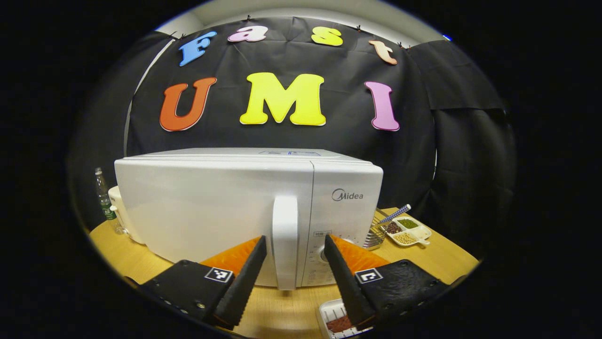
### Depth of the spot at <184, 204> from the viewer? Answer in a sentence.
It's 11.5 cm away.

### Relative to the camera, is the spot at <249, 269> farther off than the spot at <264, 94>? True or false?
False.

### In terms of distance to the camera, which is greater: the spot at <198, 215> or the spot at <369, 78>? Answer in a sentence.
My answer is the spot at <369, 78>.

### Pick the farther one: the spot at <372, 239> or the spot at <344, 189>. Answer in a sentence.
I think the spot at <372, 239>.

### Next, the distance between the spot at <198, 215> and the spot at <372, 239>. Tell me briefly.
Roughly 35.3 cm in a straight line.

